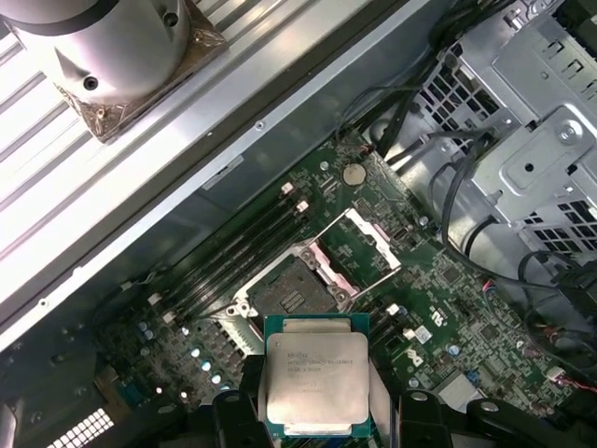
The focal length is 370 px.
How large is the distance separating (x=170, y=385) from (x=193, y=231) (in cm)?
13.9

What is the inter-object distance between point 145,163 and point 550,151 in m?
0.34

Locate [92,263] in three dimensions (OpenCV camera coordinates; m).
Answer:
(-0.100, 0.018, 0.182)

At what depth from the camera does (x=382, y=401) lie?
12.8 cm

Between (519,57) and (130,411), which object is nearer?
(519,57)

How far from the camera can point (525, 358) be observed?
0.32m

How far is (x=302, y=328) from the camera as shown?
160 mm

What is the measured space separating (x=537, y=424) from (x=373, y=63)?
0.666 feet

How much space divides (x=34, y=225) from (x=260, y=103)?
303mm

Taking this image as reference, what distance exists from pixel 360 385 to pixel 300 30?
33.7 cm

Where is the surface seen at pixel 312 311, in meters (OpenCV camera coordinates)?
(0.014, 0.072, 0.320)

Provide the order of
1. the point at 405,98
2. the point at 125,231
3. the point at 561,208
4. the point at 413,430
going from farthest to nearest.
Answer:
the point at 405,98 > the point at 561,208 > the point at 125,231 > the point at 413,430

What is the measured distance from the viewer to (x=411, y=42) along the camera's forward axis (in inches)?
10.39

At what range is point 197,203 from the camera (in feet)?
0.78

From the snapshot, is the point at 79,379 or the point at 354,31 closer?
the point at 354,31

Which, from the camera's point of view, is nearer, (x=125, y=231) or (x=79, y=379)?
(x=125, y=231)

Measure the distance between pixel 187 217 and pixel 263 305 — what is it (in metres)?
0.11

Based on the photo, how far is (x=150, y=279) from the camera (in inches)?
12.31

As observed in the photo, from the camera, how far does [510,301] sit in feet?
1.09

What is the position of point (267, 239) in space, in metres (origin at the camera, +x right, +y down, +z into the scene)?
(-0.026, 0.010, 0.328)

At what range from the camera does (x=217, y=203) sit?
271mm

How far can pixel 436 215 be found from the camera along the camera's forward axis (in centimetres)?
32.9

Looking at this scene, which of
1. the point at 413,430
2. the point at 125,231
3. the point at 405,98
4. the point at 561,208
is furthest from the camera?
the point at 405,98
